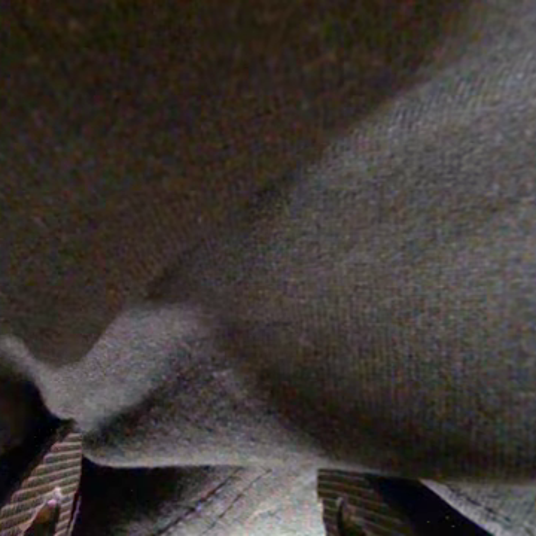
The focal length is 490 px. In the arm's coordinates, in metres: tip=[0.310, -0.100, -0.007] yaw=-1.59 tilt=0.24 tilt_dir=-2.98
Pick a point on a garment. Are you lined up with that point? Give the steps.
Garment: at (279, 224)
Going straight down, the gripper lands at: (198, 440)
Gap right in the picture ~ 0.011 m
Gap up in the picture ~ 0.050 m
Picture right, in the arm's axes = (cos(yaw), sin(yaw)) = (cos(-1.59), sin(-1.59)) = (-0.019, -1.000)
Picture up, in the arm's axes = (-sin(yaw), cos(yaw)) = (1.000, -0.019)
Move = gap right * picture right + gap up * picture up = 0.011 * (-0.019, -1.000) + 0.050 * (1.000, -0.019) = (0.050, -0.012) m
Goal = tip + move = (0.310, -0.100) + (0.050, -0.012) = (0.360, -0.112) m
Length of the move = sqrt(0.050**2 + (-0.012)**2) = 0.051 m
Lined up (within 0.02 m)? 0.051 >= 0.02, so no
